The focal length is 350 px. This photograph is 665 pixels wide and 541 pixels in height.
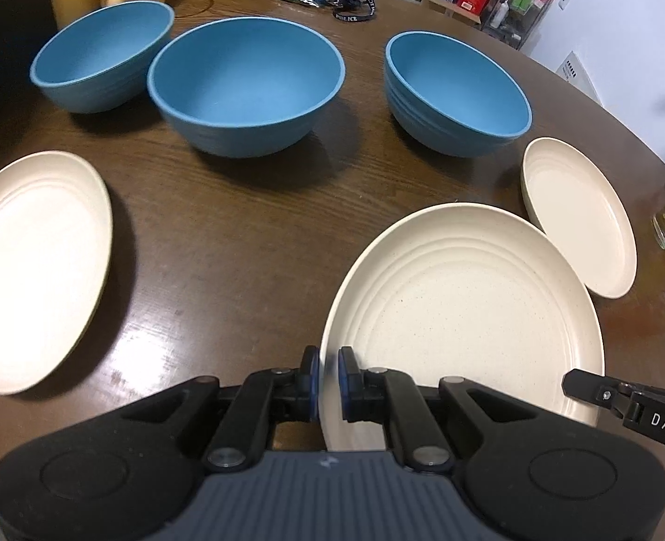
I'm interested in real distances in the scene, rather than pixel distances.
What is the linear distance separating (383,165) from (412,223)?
0.14 meters

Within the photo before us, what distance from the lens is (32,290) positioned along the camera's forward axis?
0.19 meters

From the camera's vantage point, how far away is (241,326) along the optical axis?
0.23 metres

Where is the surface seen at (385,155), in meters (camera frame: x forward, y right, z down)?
(0.305, 0.049, -0.105)

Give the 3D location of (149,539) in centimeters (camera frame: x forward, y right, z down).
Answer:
(3.4, -2.6, 3.9)

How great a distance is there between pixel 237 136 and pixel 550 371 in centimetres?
25.1

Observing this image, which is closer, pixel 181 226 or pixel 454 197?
pixel 181 226

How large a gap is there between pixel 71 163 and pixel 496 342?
1.104 feet

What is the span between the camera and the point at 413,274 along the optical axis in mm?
187

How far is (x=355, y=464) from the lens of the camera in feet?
0.19

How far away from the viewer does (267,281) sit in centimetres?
24.1

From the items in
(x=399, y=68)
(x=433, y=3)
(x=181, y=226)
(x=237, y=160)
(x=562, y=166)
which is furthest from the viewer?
(x=433, y=3)

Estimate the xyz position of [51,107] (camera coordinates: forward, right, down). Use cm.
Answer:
(26.0, -31.2, -18.0)

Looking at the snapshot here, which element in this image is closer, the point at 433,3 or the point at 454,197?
the point at 454,197

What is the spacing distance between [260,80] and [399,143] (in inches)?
5.68

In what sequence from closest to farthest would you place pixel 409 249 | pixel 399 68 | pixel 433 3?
pixel 409 249
pixel 399 68
pixel 433 3

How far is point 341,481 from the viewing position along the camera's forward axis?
2.09 inches

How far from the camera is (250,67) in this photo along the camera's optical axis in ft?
0.91

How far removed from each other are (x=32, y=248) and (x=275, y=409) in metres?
0.25

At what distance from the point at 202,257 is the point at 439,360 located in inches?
6.76

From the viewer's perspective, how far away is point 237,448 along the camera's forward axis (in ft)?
0.20

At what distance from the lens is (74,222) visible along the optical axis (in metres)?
0.21

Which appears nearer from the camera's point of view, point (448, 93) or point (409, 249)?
point (409, 249)
